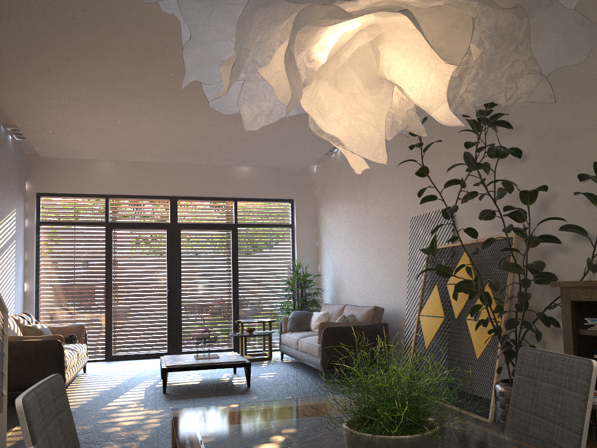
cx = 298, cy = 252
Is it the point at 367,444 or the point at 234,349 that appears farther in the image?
the point at 234,349

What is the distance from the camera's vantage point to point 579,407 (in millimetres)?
1608

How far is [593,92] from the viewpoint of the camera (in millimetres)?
3810

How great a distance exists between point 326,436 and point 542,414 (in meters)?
0.80

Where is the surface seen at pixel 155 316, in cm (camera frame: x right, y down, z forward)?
(-256, 115, 926)

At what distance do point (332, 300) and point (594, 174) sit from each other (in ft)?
19.2

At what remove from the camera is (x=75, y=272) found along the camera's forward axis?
352 inches

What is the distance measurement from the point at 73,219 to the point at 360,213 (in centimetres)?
497

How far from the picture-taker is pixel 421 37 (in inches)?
45.9

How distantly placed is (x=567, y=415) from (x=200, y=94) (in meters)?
5.26

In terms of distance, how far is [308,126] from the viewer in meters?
7.22

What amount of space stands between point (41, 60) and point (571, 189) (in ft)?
16.1

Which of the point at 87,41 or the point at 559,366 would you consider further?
the point at 87,41

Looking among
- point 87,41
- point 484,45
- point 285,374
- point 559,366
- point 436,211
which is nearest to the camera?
point 484,45

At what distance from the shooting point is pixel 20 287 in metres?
8.26

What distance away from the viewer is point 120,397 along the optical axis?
5785 mm

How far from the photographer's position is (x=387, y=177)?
710cm

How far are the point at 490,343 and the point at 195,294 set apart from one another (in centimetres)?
585

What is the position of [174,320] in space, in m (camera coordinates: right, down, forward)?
(-2.23, 1.22, 9.28)

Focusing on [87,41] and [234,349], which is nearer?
[87,41]

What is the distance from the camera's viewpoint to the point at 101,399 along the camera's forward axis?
571cm

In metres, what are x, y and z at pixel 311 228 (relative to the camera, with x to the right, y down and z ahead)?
(0.24, -0.47, 10.02)

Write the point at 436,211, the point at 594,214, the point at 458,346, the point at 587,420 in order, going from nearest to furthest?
the point at 587,420, the point at 594,214, the point at 458,346, the point at 436,211
